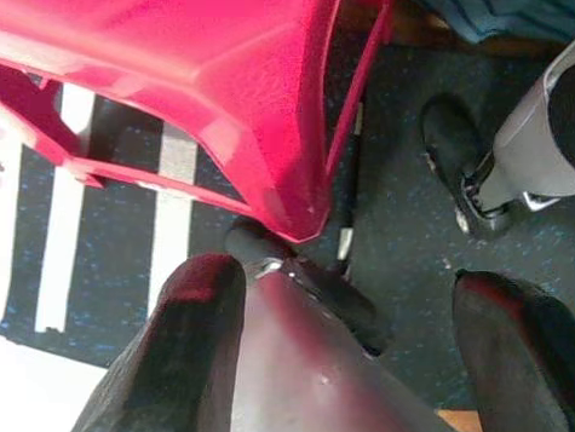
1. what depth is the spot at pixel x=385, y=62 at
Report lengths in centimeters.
66.7
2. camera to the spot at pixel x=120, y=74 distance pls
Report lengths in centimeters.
22.6
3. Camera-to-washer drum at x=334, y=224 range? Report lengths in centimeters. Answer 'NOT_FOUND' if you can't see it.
NOT_FOUND
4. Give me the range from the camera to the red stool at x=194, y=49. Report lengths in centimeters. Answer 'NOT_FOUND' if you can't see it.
21.6
